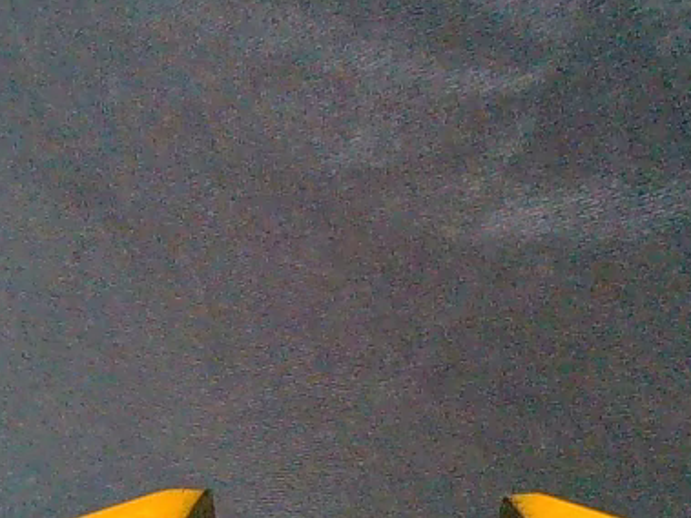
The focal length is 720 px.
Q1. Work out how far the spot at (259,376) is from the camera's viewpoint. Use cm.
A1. Around 15.6 cm.

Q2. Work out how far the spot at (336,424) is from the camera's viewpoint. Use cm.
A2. Around 15.3 cm.

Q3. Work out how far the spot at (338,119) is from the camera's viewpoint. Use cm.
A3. Around 13.5 cm.

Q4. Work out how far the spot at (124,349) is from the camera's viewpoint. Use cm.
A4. Around 16.8 cm.

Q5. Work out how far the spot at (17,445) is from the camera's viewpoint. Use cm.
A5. Around 19.0 cm.

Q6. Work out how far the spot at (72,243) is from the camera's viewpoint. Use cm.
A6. Around 16.6 cm.

